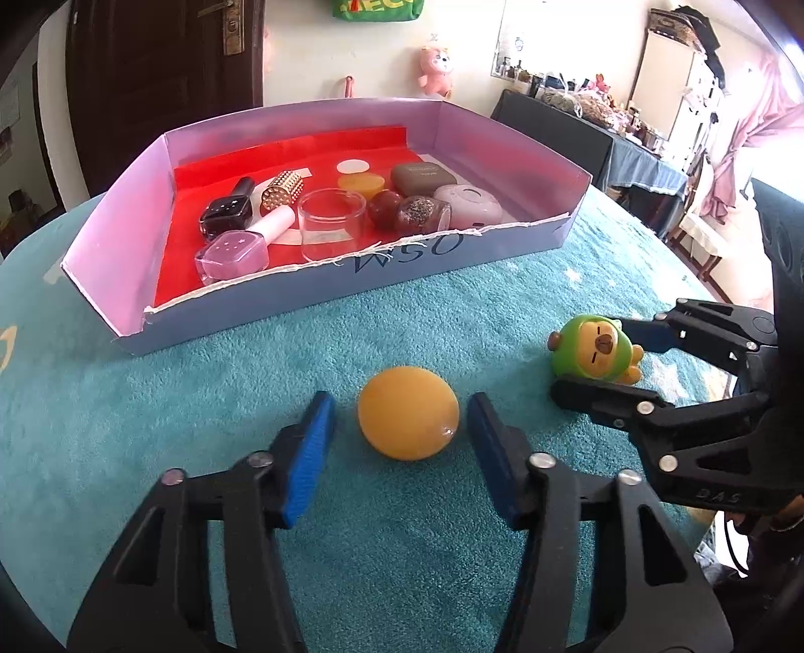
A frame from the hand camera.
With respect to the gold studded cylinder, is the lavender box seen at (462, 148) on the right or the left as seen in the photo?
right
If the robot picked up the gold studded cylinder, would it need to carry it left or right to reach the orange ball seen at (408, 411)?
right
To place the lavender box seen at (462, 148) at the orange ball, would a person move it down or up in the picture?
down
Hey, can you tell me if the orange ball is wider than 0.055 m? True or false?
false
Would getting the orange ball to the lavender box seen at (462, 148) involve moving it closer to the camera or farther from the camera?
farther
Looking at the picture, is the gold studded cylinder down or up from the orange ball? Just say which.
up
